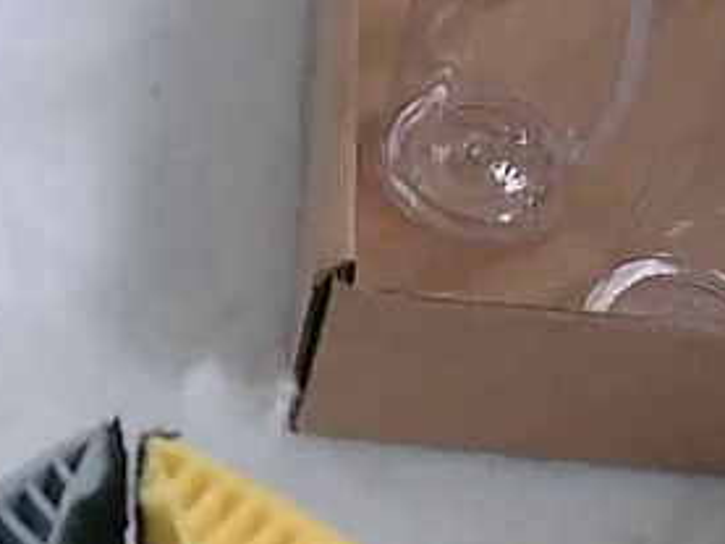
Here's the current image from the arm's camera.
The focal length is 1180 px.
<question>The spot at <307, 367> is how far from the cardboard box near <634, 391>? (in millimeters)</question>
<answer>About 62 mm.</answer>
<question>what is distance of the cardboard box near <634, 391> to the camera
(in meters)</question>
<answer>Looks like 0.236 m.</answer>
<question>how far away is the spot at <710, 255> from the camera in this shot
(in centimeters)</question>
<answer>Roughly 29.2 cm.</answer>
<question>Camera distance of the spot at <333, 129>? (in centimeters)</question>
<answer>Maybe 22.9 cm.</answer>
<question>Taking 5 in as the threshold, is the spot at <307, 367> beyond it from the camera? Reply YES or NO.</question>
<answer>YES</answer>
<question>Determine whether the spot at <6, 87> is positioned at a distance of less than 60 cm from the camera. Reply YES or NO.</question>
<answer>YES</answer>
